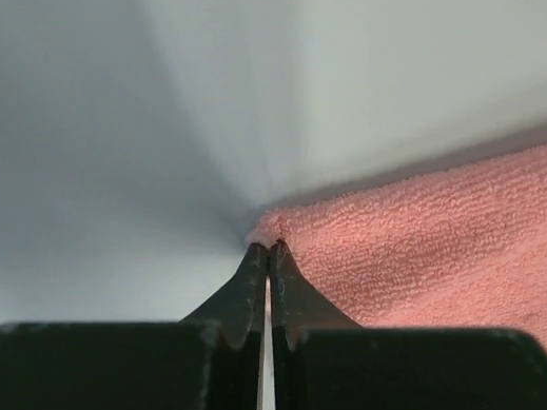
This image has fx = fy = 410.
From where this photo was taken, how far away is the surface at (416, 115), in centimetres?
13.5 centimetres
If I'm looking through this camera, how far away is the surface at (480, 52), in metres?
0.126 metres
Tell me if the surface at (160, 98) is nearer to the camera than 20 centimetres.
Yes
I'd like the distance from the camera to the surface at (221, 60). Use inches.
4.6 inches
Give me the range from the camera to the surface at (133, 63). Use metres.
0.114 metres
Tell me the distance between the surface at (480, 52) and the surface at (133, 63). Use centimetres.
10.2 centimetres
